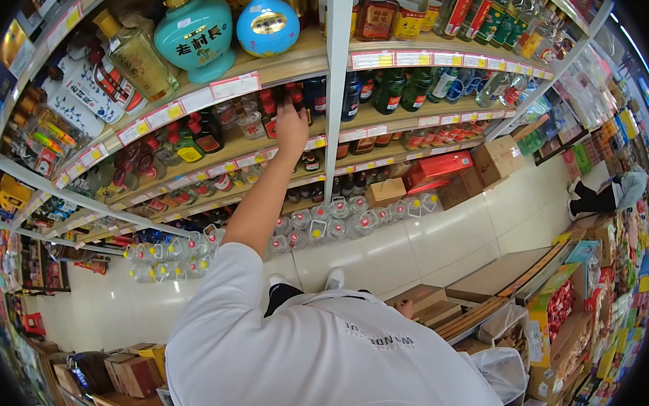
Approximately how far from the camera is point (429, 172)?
1079 mm

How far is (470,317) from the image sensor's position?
0.759 metres

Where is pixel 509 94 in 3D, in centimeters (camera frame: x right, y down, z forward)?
(79.6, -45.8, 66.2)

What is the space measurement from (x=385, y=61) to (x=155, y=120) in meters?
0.477

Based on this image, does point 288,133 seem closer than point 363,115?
Yes

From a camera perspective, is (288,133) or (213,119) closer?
(288,133)

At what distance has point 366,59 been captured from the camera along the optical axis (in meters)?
0.378

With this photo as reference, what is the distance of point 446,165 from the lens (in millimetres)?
1097

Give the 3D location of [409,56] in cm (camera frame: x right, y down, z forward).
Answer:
(17.9, -30.2, 38.6)

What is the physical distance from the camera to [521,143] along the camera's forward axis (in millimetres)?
1708

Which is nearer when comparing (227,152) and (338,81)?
(338,81)

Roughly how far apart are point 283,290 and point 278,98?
2.476ft

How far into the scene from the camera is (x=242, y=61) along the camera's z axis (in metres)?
0.362

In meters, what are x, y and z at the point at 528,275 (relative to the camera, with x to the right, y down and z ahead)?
(1.044, 0.371, 0.781)

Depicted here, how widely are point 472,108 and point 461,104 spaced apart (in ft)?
0.176

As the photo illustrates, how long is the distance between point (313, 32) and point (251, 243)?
17.28 inches

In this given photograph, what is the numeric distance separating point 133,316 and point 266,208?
2.173 meters

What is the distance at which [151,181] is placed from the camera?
617 millimetres

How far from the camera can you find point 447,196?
1.505 meters

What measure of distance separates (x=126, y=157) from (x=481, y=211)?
2340 millimetres

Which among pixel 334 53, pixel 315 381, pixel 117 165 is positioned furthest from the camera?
pixel 117 165

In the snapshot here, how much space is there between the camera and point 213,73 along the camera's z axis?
0.336 meters

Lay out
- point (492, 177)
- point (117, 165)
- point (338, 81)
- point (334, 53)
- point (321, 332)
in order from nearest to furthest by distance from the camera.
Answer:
point (321, 332), point (334, 53), point (338, 81), point (117, 165), point (492, 177)
